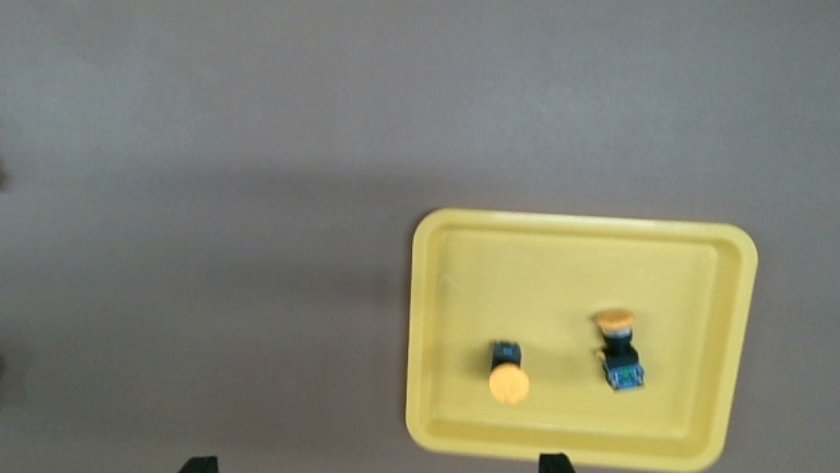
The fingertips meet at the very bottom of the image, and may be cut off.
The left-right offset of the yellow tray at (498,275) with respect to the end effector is 10.2 centimeters to the right.
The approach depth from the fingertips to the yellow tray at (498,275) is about 41.0 centimeters.
